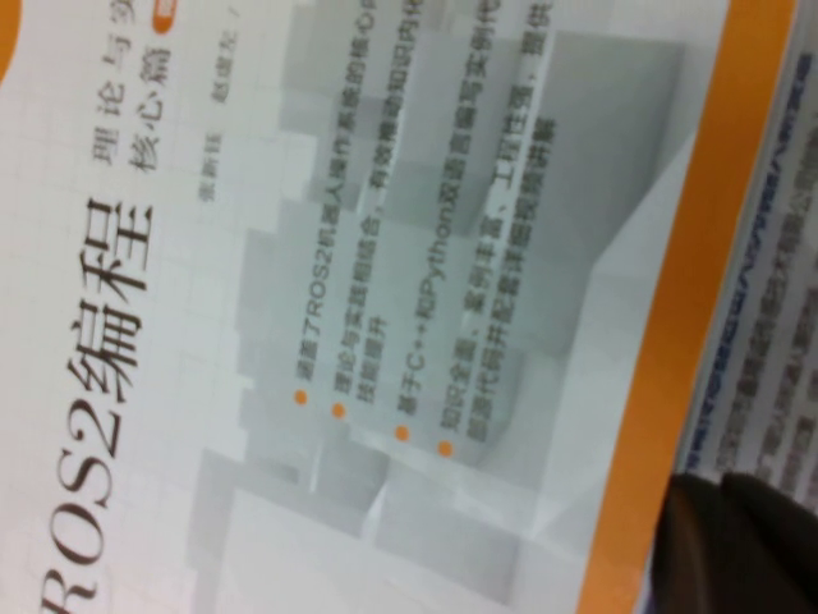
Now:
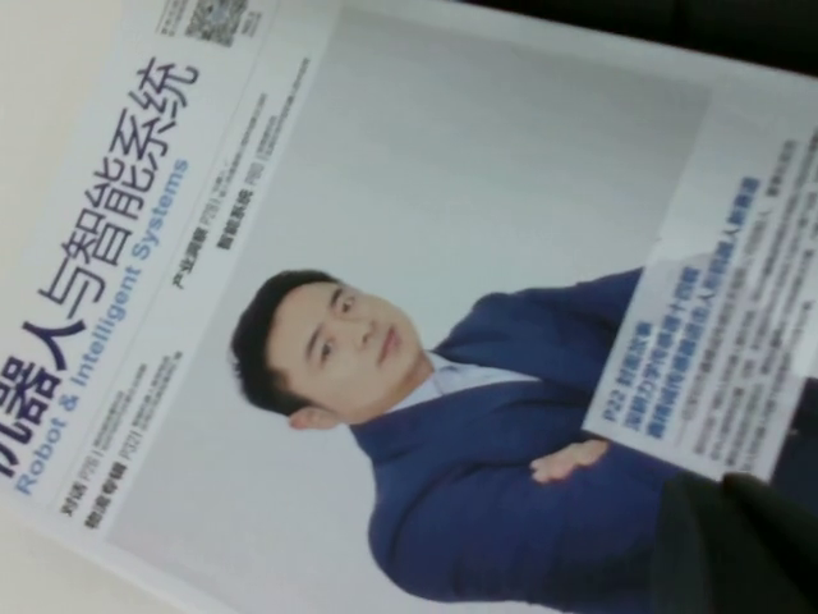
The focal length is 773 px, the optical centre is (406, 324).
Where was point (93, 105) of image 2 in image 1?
out of view
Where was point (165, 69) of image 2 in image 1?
out of view
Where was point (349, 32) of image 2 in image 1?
out of view
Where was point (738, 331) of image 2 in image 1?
[796, 325]
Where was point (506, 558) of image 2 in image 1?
out of view
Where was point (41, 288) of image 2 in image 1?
out of view
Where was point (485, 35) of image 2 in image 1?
out of view
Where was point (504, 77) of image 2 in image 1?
out of view
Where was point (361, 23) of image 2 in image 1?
out of view
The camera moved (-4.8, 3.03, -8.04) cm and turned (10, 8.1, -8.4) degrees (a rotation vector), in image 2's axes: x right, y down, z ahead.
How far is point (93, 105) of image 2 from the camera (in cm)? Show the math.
Match in image 1: out of view, so can't triangulate
Estimated depth ≈ 29.8 cm
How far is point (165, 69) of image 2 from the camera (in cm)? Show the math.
Match in image 1: out of view, so can't triangulate
Estimated depth ≈ 29.3 cm
